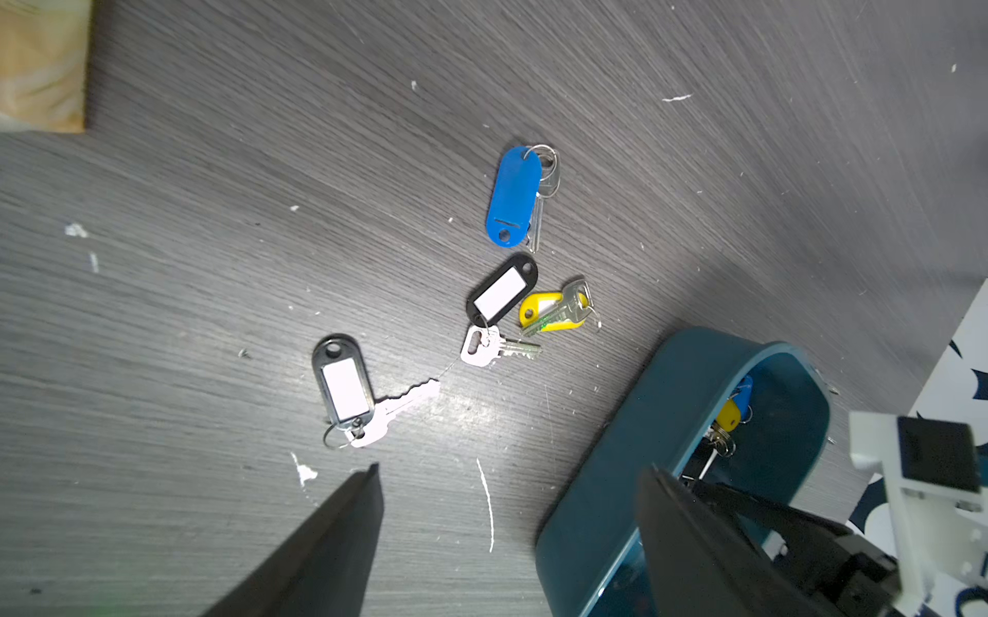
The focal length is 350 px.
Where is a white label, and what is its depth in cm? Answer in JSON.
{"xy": [506, 288], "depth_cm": 19.6}
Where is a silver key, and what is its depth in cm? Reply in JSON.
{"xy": [485, 345], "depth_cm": 20.1}
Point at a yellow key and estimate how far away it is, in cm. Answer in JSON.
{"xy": [536, 303], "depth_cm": 20.8}
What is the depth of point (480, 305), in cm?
19.3
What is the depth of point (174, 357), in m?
0.146
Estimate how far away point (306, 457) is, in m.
0.179
